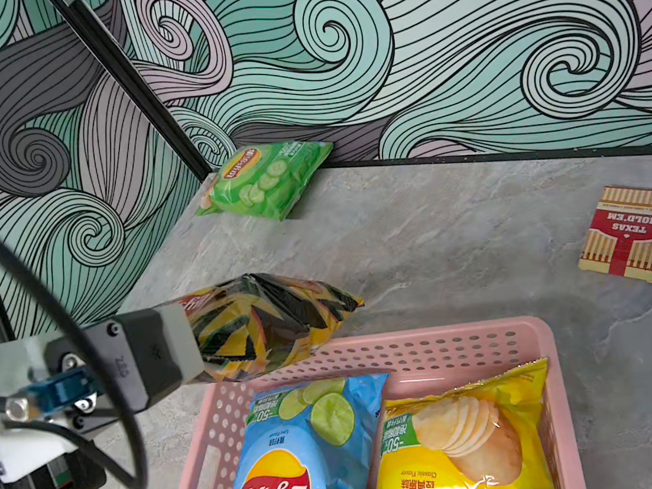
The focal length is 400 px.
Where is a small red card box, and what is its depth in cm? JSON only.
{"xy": [630, 232], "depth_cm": 39.1}
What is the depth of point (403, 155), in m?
0.648
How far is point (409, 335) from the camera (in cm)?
37.5
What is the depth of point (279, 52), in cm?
59.7
